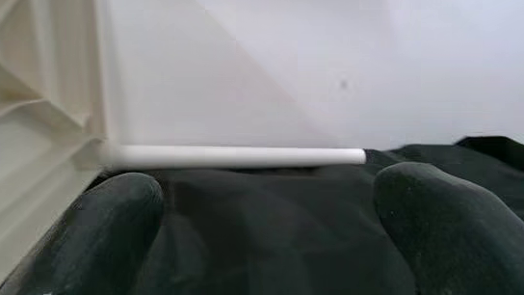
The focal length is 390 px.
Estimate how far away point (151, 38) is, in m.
0.527
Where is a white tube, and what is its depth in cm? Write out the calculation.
Pixel: (132, 157)
Endpoints: (102, 156), (364, 161)
Size in pixels = √((364 - 102)² + (161 - 156)²) = 262 px
Real size ≈ 36.2 cm
Depth = focal length × real size / size in pixels = 390 × 36.2 / 262 = 53.9 cm
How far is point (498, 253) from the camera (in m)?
0.061
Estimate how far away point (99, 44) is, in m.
0.446
